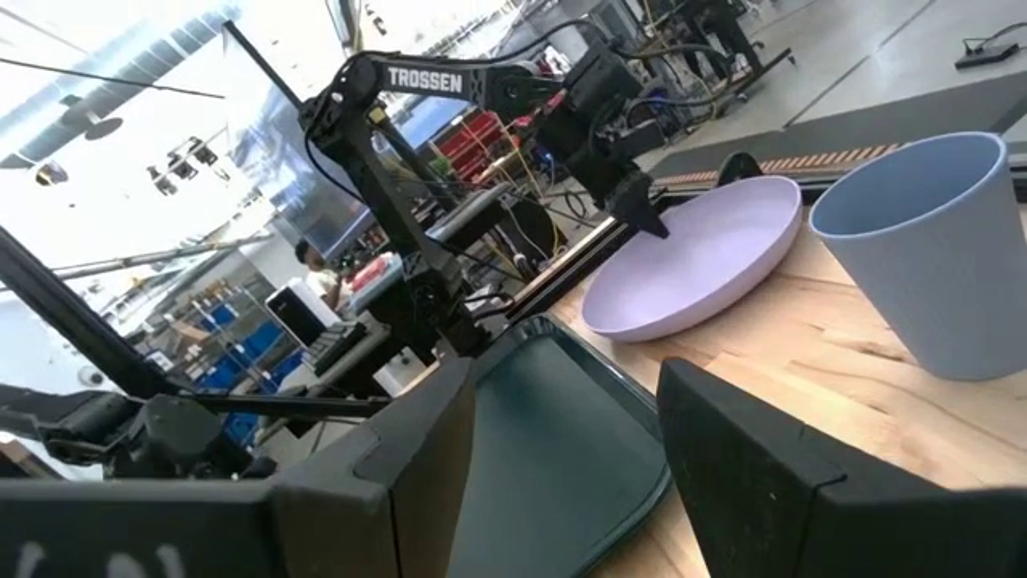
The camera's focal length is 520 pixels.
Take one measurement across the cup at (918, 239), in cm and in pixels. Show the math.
Actual span ≈ 12.4 cm
Opposite edges: (900, 149), (948, 378)
Span in the image = √((948 − 900)² + (378 − 149)²) = 234 px
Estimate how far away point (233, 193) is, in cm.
421.5
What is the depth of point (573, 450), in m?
0.445
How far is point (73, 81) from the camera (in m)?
3.566
